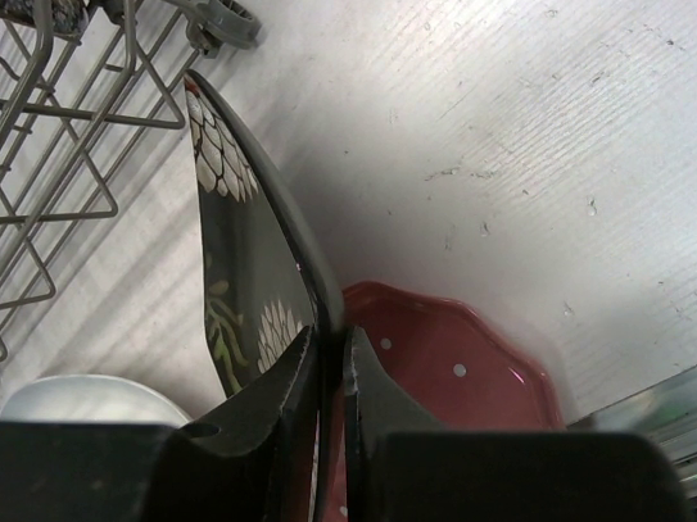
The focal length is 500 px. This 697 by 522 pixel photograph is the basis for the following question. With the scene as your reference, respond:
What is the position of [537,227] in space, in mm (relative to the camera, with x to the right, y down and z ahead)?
(92, -16, 245)

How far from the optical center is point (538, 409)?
0.797 ft

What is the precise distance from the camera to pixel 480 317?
0.804 ft

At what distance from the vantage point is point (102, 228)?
1.353ft

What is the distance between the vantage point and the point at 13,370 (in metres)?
0.515

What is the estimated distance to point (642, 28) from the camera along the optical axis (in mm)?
214

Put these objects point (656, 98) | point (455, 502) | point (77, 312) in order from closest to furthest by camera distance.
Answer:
point (455, 502) → point (656, 98) → point (77, 312)

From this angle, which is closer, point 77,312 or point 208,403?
point 208,403

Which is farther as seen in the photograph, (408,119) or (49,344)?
(49,344)

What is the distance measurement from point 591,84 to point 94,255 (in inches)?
15.13

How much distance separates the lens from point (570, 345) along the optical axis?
243 mm

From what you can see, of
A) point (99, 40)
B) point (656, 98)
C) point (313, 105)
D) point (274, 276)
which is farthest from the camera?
point (99, 40)

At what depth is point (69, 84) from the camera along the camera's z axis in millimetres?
397

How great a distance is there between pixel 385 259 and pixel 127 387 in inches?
9.80

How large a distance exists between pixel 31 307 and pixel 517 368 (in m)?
0.457

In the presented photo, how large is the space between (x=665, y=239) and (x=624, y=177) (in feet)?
0.107

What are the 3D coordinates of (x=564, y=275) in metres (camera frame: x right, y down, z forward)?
(0.104, 0.007, 0.241)

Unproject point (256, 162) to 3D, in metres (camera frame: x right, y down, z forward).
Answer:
(-0.032, -0.034, 0.175)

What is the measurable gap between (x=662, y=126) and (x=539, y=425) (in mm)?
148

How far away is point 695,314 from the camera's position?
21.6cm

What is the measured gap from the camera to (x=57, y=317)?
0.463 meters
